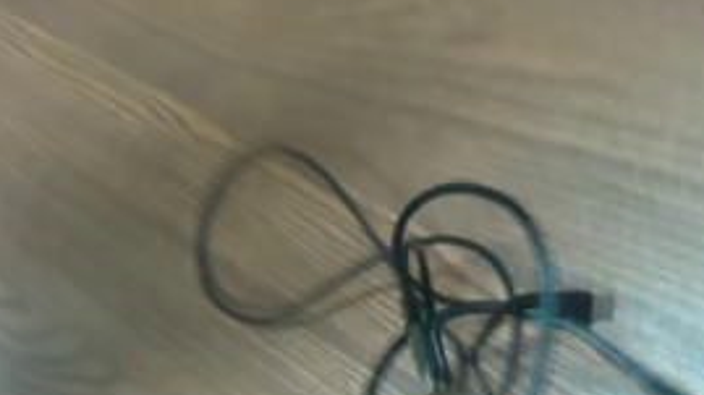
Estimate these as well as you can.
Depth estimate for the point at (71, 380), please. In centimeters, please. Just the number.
53.2
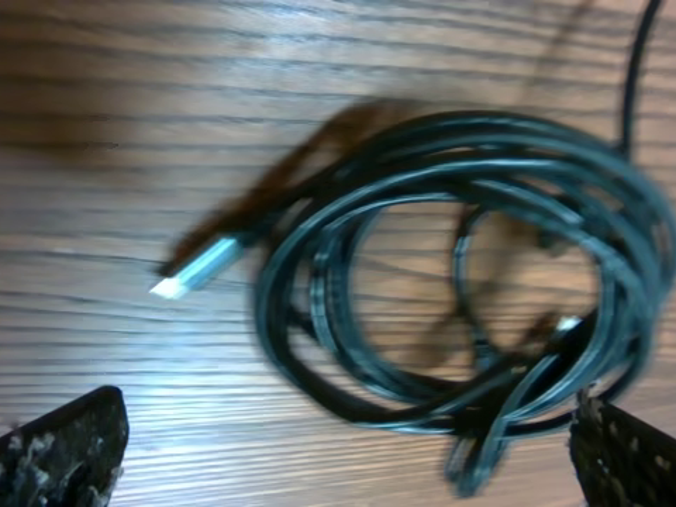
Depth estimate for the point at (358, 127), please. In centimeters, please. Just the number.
13.8
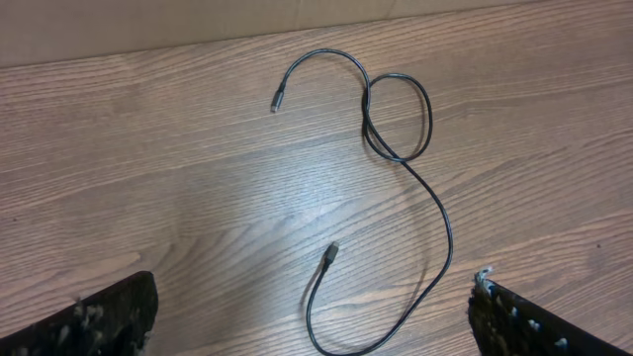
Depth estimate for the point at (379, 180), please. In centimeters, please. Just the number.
44.3
